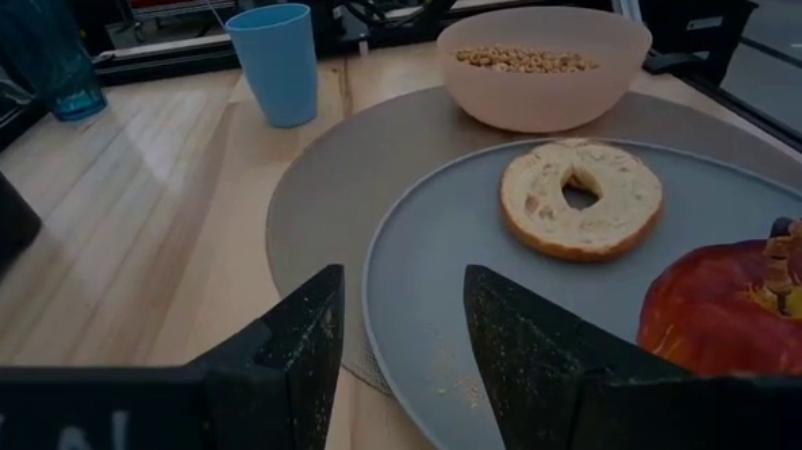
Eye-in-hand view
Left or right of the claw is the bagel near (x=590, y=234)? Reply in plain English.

The side of the gripper that the bagel is on is the right.

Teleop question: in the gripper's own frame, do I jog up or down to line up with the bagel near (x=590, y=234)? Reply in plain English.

In the gripper's own frame, pointing straight at the bagel near (x=590, y=234) requires the gripper to move down.

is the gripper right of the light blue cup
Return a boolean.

true

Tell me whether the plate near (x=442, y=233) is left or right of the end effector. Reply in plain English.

Measured against the claw, the plate lies right.

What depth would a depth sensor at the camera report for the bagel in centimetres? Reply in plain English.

The estimated depth of the bagel from the camera is 25.2 cm.

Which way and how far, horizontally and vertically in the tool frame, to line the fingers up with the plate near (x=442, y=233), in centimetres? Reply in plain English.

The in-plane displacement from the gripper axis to the plate near (x=442, y=233) amounts to 3.4 cm to the right and 5.3 cm down.

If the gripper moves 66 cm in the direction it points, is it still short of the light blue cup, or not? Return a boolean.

false

